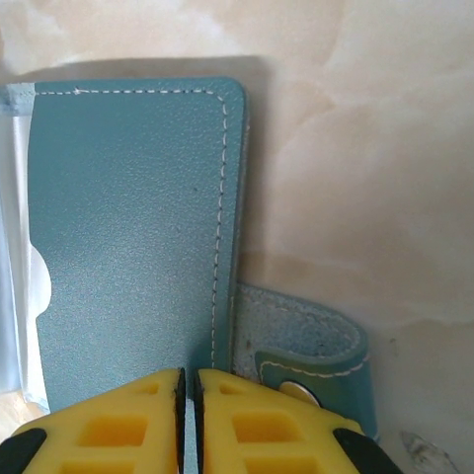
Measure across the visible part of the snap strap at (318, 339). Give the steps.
Real span ≈ 1.6 cm
Edge pixels: (298, 383), (333, 310)
Apparent span = sqrt((333 - 298)^2 + (383 - 310)^2) = 81 px
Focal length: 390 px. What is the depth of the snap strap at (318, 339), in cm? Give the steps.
Distance = focal length * real span / apparent span = 390 * 1.6 / 81 = 7.7 cm
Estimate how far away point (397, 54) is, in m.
0.061
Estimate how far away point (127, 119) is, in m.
0.085
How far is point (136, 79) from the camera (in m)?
0.083
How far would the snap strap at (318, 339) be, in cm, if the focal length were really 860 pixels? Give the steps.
Distance = focal length * real span / apparent span = 860 * 1.6 / 81 = 17.0 cm
